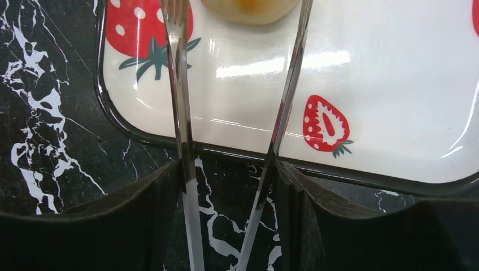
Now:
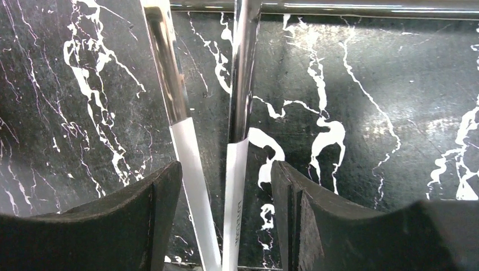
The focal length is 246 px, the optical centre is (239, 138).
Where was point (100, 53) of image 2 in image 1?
[60, 160]
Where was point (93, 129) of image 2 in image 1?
hidden
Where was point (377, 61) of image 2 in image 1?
hidden
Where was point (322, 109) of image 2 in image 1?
[277, 228]
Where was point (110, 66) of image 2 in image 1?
[72, 174]
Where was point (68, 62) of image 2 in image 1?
[15, 163]
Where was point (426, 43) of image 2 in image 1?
[348, 188]
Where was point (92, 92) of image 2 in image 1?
[45, 195]
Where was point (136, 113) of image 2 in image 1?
hidden
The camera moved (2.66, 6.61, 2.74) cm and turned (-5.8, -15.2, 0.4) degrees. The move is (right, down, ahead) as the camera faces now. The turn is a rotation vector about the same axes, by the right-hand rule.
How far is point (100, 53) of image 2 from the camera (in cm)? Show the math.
In image 1: (60, 160)
Lens distortion: small
Without the rotation = (60, 160) rotated by (5.8, 15.2, -0.4) degrees = (146, 134)
Shift in y = 134 - 53 = 81 px
Pixels from centre = 134 - 138 = -4 px
Depth = (focal length * move down - pixels from centre * move ahead) / shift = (246 * 6.61 - (-4) * 2.74) / 81 = (1626.06 - (-10.96)) / 81 = 1637.02 / 81 = 20.2 cm
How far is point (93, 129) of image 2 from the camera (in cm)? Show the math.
In image 1: hidden, so can't triangulate
Estimated depth ~ 22.2 cm
